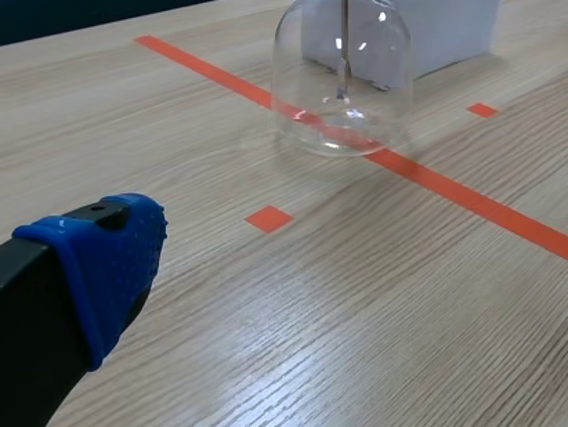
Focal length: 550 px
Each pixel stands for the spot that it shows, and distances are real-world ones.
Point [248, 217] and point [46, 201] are 11.9 centimeters apart.
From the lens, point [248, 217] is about 30.8 centimeters away.
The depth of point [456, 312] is 24.4 centimeters.
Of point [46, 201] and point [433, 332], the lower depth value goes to point [433, 332].
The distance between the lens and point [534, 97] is 43.9 centimeters.
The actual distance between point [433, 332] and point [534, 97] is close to 29.0 centimeters.
